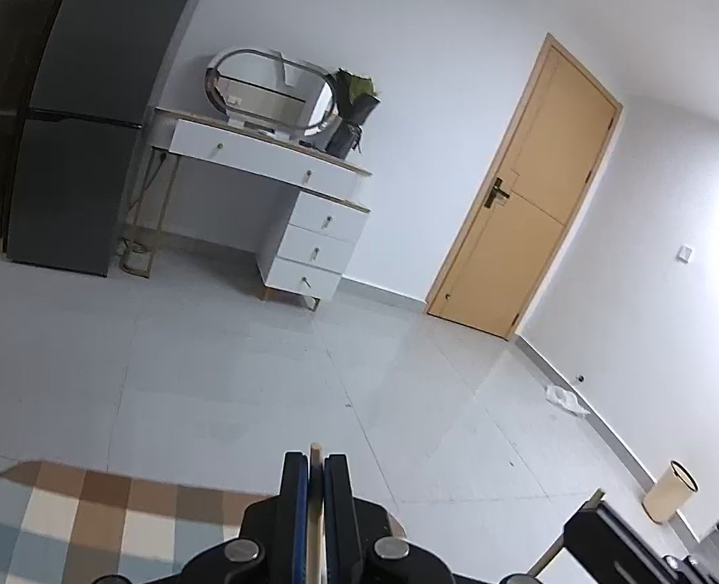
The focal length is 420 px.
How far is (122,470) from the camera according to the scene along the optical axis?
0.789 metres

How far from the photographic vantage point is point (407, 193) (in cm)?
240.7

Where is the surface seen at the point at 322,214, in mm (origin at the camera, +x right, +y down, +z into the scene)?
(-155, -336, 1802)

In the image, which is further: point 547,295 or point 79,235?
point 547,295

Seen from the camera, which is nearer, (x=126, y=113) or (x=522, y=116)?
(x=126, y=113)

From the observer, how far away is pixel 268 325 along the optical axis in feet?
5.754

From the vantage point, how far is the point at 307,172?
5.508 ft

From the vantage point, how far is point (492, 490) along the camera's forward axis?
1343mm

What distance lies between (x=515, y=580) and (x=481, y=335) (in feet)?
10.148

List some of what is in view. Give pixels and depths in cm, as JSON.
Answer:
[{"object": "checked tablecloth", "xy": [88, 535], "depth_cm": 33.8}]

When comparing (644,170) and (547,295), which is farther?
(547,295)

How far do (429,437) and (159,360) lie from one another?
99.7cm

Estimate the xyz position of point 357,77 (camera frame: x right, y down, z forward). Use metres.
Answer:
(0.014, -1.017, 1.814)

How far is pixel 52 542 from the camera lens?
0.997ft

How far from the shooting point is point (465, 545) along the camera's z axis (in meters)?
1.038

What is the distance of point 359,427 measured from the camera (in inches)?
53.63

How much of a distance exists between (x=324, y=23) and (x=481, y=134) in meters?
1.112

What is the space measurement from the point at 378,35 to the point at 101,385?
203.9 cm
